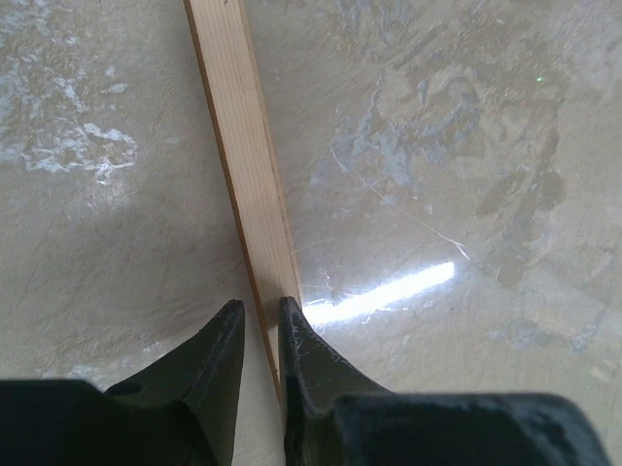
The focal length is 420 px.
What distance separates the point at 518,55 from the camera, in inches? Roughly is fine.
Approximately 7in
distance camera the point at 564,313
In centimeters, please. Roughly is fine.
Approximately 22cm
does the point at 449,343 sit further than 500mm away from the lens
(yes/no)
No
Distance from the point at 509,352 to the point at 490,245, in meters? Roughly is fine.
Approximately 0.06m
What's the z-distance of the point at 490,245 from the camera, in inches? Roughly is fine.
Approximately 8in
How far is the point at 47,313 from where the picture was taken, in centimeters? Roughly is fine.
Approximately 14cm
